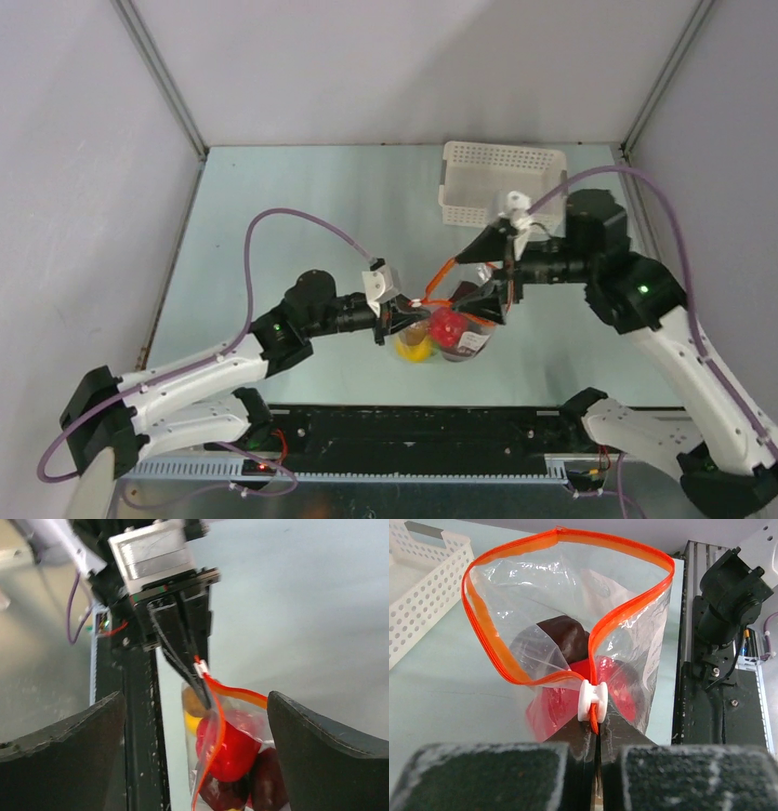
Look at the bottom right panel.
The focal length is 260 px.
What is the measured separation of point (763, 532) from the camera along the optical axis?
313 millimetres

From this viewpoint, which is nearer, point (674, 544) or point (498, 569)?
point (498, 569)

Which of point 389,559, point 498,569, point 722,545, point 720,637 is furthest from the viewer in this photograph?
point 722,545

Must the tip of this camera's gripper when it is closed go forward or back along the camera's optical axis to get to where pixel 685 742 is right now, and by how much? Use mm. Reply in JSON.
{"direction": "forward", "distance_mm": 201}

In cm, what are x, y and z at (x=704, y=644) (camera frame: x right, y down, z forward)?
(20.8, -3.6, 43.2)

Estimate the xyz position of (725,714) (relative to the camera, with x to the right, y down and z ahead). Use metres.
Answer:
(0.211, 0.072, 0.371)

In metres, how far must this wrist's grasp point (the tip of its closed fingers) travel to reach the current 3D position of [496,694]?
0.283

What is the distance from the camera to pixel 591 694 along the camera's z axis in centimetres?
10.2

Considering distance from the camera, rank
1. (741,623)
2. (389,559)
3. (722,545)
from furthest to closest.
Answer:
(722,545) > (389,559) > (741,623)

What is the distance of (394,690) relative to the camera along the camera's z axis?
400mm

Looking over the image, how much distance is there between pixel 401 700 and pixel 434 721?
63 millimetres

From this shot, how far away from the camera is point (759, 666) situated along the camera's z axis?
1.388 ft

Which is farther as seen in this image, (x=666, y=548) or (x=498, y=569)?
(x=666, y=548)

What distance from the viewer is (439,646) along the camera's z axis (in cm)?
44.7

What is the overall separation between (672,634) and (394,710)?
44.8 centimetres

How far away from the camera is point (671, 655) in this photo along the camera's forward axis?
43.8 centimetres

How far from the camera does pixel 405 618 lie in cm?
41.0

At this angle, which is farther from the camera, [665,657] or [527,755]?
[665,657]

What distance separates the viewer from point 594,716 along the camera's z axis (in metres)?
0.100

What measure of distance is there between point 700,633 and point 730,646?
0.057 m

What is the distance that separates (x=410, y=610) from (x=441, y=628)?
6.1cm

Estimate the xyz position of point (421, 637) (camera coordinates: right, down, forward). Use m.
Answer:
(-0.267, -0.046, 0.451)

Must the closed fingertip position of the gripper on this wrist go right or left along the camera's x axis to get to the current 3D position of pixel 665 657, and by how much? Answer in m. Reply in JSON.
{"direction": "right", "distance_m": 0.131}

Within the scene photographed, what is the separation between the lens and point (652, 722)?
1.215ft

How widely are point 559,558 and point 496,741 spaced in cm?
25.0

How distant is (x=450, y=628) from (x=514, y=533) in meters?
0.313

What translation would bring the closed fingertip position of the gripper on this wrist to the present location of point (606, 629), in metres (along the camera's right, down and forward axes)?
(0.004, -0.039, 0.003)
